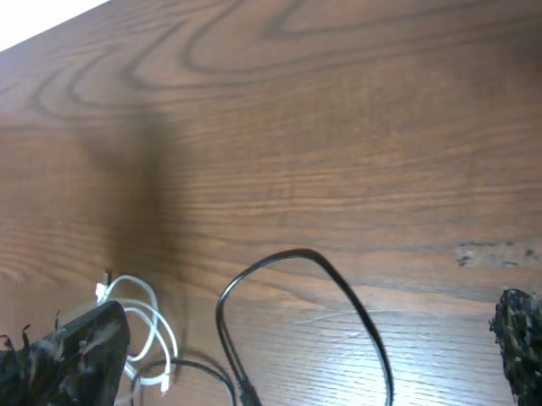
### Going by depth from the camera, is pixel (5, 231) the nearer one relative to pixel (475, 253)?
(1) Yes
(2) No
2

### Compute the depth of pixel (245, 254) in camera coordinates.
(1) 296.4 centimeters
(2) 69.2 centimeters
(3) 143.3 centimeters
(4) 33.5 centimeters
4

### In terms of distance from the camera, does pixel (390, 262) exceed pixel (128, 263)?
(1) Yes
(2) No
2

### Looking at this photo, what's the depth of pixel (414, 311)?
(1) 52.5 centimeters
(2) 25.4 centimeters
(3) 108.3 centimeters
2

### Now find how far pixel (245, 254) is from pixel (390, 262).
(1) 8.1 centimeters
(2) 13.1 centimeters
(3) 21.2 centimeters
2

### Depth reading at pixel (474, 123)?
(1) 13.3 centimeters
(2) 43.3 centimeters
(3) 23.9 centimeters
3

